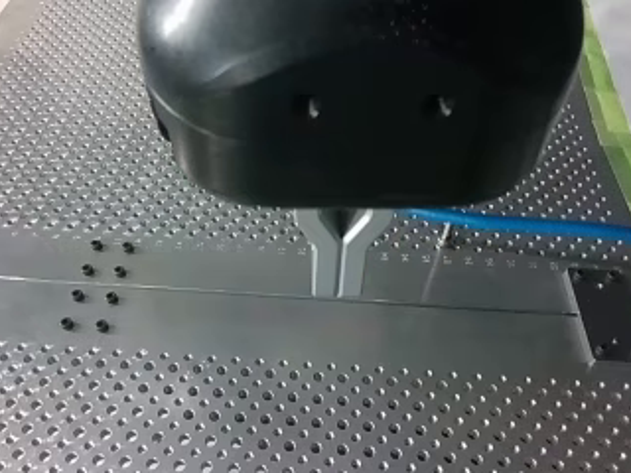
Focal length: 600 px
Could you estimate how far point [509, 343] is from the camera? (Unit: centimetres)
52.0 centimetres
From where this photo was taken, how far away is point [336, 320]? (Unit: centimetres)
52.7 centimetres
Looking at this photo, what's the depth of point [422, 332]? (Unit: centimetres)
52.4 centimetres
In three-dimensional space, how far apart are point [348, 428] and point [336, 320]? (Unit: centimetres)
10.0 centimetres
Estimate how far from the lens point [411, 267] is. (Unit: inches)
22.5 inches
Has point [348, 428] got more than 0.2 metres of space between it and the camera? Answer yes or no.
yes
